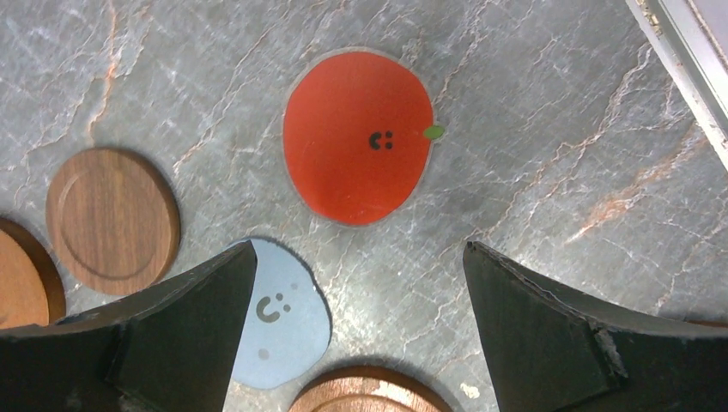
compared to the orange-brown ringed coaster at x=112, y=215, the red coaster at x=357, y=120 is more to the right in this shot.
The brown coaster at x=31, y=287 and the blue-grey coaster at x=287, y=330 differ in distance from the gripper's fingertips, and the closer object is the blue-grey coaster.
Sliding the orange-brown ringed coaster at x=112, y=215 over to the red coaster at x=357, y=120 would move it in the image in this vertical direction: up.
